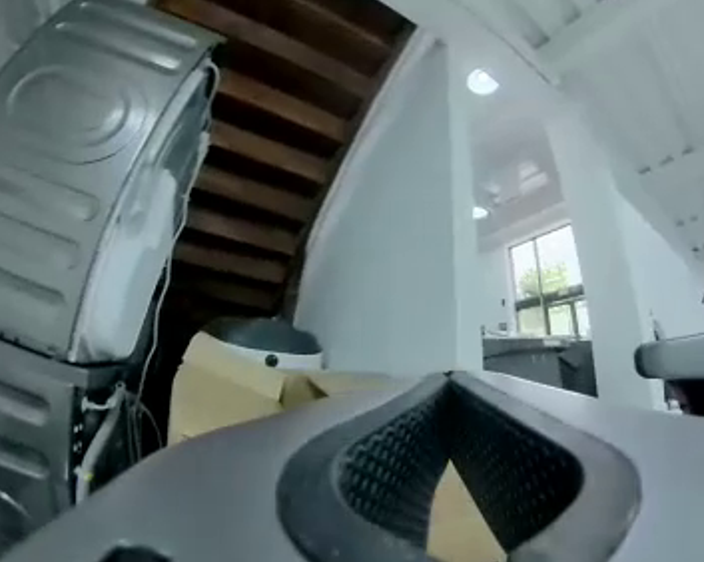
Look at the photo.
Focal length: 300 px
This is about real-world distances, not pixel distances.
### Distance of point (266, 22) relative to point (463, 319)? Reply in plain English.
About 159 centimetres apart.

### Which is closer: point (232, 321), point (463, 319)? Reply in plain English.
Should be point (463, 319).

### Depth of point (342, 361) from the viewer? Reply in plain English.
Close to 141 centimetres.

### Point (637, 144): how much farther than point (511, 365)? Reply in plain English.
About 65 centimetres further away.

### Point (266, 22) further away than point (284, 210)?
No

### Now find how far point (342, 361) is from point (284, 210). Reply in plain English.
It comes to 96 centimetres.

